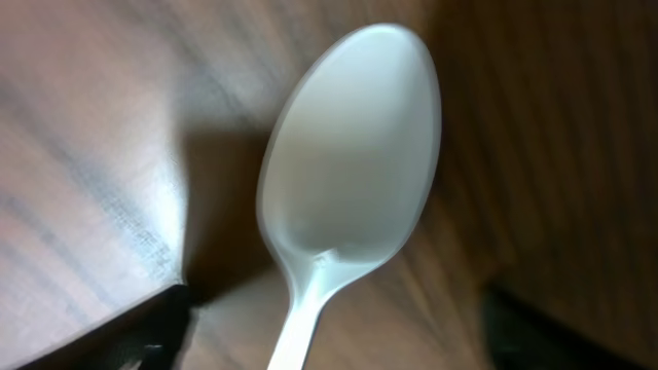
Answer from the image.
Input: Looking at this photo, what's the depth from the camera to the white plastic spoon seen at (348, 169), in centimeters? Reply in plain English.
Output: Roughly 8cm.
